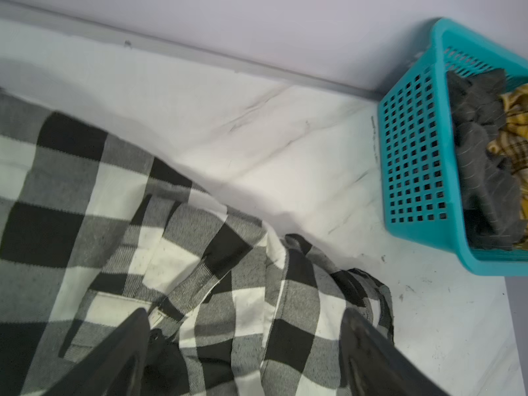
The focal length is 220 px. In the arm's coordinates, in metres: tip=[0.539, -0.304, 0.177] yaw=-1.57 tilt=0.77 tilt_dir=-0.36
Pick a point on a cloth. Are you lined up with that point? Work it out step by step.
Cloth: at (489, 186)
Spot straight below the gripper: (204, 288)
Offset right in the picture: about 0.278 m
Offset up in the picture: about 0.090 m
Picture right, in the arm's axes = (cos(yaw), sin(yaw)) = (cos(-1.57), sin(-1.57)) = (0.001, -1.000)
Picture up, in the arm's axes = (-sin(yaw), cos(yaw)) = (1.000, 0.001)
Move = offset right * picture right + offset up * picture up = 0.278 * (0.001, -1.000) + 0.090 * (1.000, 0.001) = (0.090, -0.278) m
Goal = tip + move = (0.539, -0.304) + (0.090, -0.278) = (0.629, -0.582) m
Distance to move = sqrt(0.090^2 + (-0.278)^2) = 0.292 m
Lined up (within 0.02 m)? 0.292 >= 0.02, so no
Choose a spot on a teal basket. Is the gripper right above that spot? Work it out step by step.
Teal basket: at (421, 183)
Spot straight below the gripper: (204, 288)
Offset right in the picture: about 0.234 m
Offset up in the picture: about 0.099 m
Picture right, in the arm's axes = (cos(yaw), sin(yaw)) = (cos(-1.57), sin(-1.57)) = (0.001, -1.000)
Picture up, in the arm's axes = (-sin(yaw), cos(yaw)) = (1.000, 0.001)
Move = offset right * picture right + offset up * picture up = 0.234 * (0.001, -1.000) + 0.099 * (1.000, 0.001) = (0.099, -0.234) m
Goal = tip + move = (0.539, -0.304) + (0.099, -0.234) = (0.638, -0.538) m
Distance to move = sqrt(0.099^2 + (-0.234)^2) = 0.254 m
Lined up (within 0.02 m)? 0.254 >= 0.02, so no
